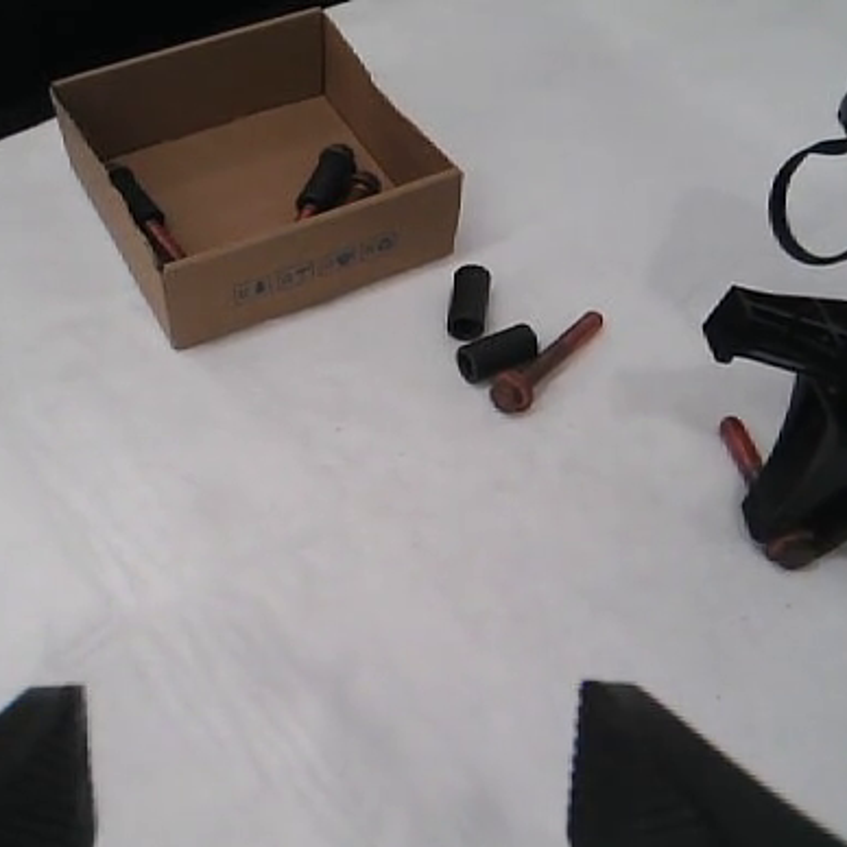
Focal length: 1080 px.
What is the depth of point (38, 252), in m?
0.546
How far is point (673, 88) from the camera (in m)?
0.617
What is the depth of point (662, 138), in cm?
59.2
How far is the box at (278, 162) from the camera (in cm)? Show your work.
Real size ≈ 16.0 cm
Edge pixels: (104, 222), (407, 118)
Size in pixels = √((407 - 104)² + (222 - 118)²) = 320 px
Depth = focal length × real size / size in pixels = 1080 × 16.0 / 320 = 54.0 cm
